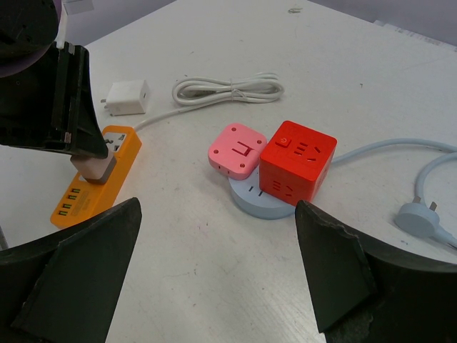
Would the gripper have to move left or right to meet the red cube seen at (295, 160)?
right
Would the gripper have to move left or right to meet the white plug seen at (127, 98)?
left
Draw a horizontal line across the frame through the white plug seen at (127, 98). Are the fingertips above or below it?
Below.
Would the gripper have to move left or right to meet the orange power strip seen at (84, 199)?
left
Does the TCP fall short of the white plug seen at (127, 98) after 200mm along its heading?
Yes.
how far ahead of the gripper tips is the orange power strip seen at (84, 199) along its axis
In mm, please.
107
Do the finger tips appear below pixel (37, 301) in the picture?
No.
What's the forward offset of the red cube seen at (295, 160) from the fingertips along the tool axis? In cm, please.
9.8
